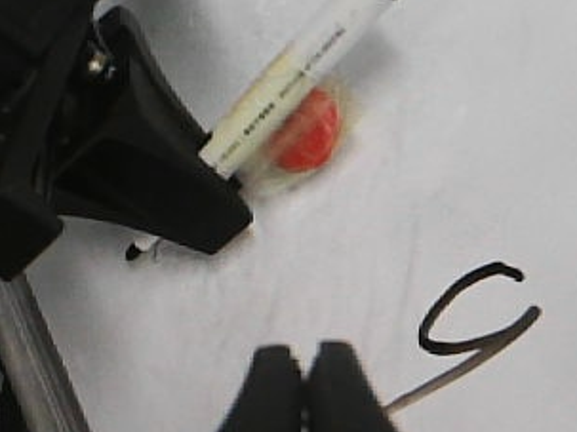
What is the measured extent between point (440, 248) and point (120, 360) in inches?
4.79

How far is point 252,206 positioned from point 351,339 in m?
0.060

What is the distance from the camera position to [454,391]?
277 millimetres

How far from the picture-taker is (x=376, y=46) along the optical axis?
0.318 m

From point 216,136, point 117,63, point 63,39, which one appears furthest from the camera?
point 216,136

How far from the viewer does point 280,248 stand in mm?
316

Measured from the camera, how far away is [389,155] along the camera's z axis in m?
0.305

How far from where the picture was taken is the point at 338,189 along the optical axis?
31.1 centimetres

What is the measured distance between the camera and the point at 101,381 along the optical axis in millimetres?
335

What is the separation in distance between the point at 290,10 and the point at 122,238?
105 millimetres

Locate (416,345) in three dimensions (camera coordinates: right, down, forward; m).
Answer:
(0.039, 0.039, 0.286)

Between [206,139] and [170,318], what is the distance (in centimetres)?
6.4

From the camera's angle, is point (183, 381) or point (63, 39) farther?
point (183, 381)

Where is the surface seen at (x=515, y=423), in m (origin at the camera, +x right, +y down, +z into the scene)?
(0.064, 0.058, 0.266)

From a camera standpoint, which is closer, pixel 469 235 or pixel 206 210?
pixel 469 235

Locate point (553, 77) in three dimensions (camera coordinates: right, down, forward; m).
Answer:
(0.082, -0.043, 0.285)

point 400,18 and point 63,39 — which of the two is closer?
point 63,39

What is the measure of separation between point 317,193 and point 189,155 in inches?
1.77

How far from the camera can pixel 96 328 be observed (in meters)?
0.342

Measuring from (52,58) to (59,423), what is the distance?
13.8 cm

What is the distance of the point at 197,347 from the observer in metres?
0.321

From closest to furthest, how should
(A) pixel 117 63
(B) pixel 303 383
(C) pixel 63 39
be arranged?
(B) pixel 303 383
(C) pixel 63 39
(A) pixel 117 63

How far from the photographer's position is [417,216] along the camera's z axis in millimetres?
296
